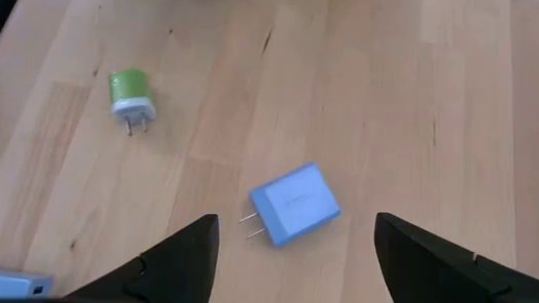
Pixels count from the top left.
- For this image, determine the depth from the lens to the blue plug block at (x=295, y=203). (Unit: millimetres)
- about 238mm
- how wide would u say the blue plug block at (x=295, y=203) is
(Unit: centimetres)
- about 5.3cm
